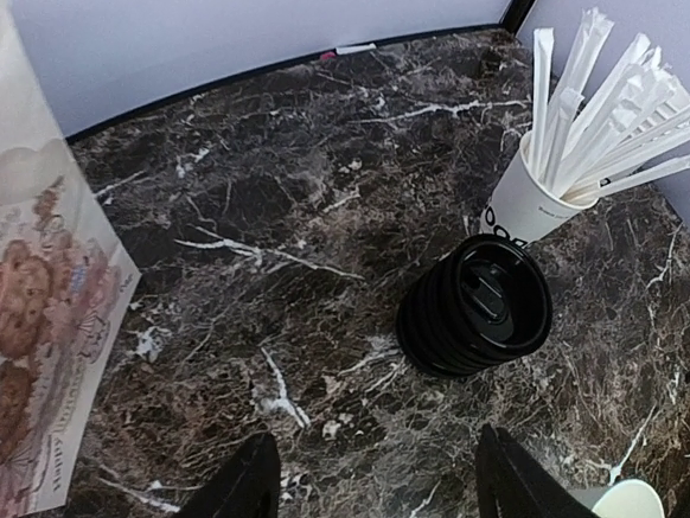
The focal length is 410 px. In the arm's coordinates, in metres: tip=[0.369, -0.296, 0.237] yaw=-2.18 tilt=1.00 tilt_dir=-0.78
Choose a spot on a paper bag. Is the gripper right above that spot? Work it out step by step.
Paper bag: at (49, 341)
Going straight down, the gripper lands at: (303, 459)
Offset right in the picture ≈ -0.164 m
Offset up in the picture ≈ 0.041 m
Picture right, in the arm's axes = (cos(yaw), sin(yaw)) = (cos(-2.18), sin(-2.18)) = (-0.572, -0.820)
Picture up, in the arm's axes = (-sin(yaw), cos(yaw)) = (0.820, -0.572)
Move = offset right × picture right + offset up × picture up = -0.164 × (-0.572, -0.820) + 0.041 × (0.820, -0.572) = (0.127, 0.111) m
Goal = tip + move = (0.369, -0.296) + (0.127, 0.111) = (0.496, -0.185) m
Distance to move = √(0.127² + 0.111²) = 0.169 m
Lined up (within 0.02 m)? 0.169 ≥ 0.02, so no
